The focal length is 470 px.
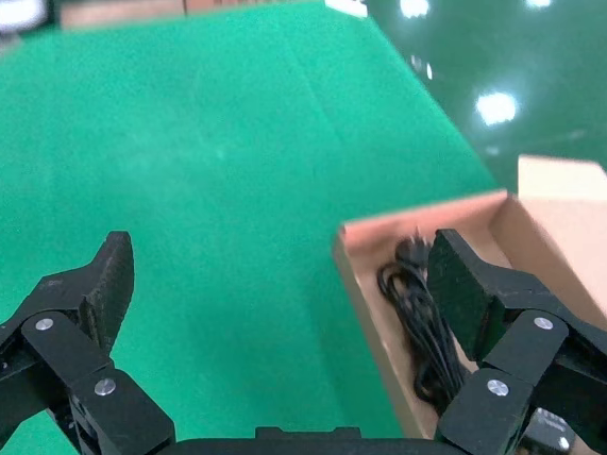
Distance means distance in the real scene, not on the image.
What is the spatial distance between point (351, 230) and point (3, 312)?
0.32 meters

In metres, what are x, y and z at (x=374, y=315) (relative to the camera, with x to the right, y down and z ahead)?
(0.060, 0.076, 0.413)

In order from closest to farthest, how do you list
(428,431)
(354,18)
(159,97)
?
(428,431) → (159,97) → (354,18)

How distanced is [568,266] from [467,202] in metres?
0.10

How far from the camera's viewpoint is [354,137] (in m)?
0.56

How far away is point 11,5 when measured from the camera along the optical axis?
1678 millimetres

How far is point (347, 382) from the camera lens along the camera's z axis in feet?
1.25

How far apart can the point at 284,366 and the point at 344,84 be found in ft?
1.30

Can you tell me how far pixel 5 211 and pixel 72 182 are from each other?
0.240 ft

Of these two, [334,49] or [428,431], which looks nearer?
[428,431]

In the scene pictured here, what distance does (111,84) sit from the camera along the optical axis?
0.58 metres

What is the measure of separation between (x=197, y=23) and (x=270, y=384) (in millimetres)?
550

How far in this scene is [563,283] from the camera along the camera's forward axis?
1.449 feet

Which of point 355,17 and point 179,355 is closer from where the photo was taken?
point 179,355

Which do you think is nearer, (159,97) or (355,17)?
(159,97)

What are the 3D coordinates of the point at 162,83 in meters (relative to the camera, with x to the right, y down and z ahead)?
(-0.188, -0.191, 0.595)

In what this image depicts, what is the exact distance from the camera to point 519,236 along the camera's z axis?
469 mm

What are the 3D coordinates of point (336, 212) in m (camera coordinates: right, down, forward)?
(0.033, -0.016, 0.490)

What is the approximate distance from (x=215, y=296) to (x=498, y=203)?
0.949ft

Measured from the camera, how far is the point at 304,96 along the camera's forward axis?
1.977ft

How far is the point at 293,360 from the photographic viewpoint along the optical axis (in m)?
0.39

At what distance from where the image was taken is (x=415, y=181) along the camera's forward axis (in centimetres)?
52.7

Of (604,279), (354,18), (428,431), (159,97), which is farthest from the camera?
(354,18)
